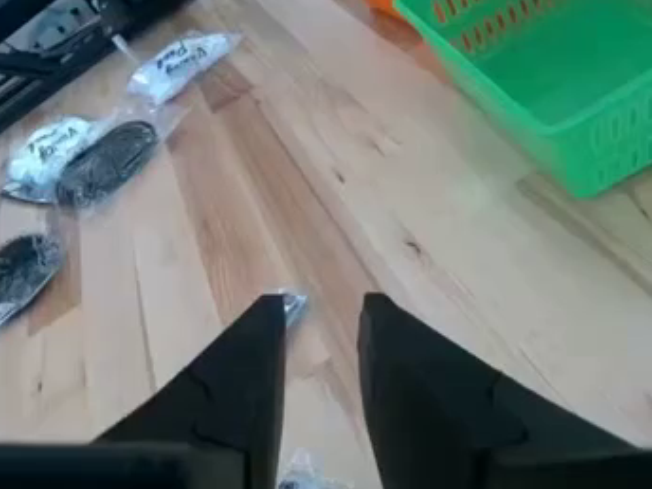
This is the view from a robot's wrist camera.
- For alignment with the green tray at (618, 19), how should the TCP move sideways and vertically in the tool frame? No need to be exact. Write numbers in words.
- Seventeen centimetres to the right, four centimetres up.
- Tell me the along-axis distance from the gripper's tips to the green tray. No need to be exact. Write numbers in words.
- Twenty-three centimetres.
